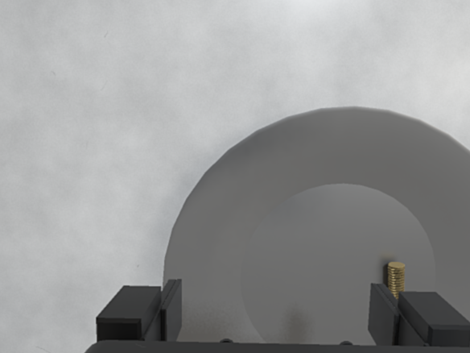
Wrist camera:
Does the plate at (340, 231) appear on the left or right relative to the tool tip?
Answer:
The plate is positioned to the gripper's right.
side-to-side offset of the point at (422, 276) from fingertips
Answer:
With respect to the gripper tips, the lateral displacement of the point at (422, 276) is 12 cm to the right.
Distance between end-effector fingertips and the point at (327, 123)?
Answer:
Distance from the fingertips to the point at (327, 123): 14 cm.
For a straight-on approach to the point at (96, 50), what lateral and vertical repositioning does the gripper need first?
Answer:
The in-plane displacement between the gripper axis and the point at (96, 50) amounts to 12 cm to the left and 13 cm up.
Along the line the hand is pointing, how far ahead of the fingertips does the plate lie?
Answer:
In the pointing direction, the distance still to close between the jaws and the plate is 13 cm.
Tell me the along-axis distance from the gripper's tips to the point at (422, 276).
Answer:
The forward offset of the point at (422, 276) from the gripper's fingertips along the approach axis is 13 cm.
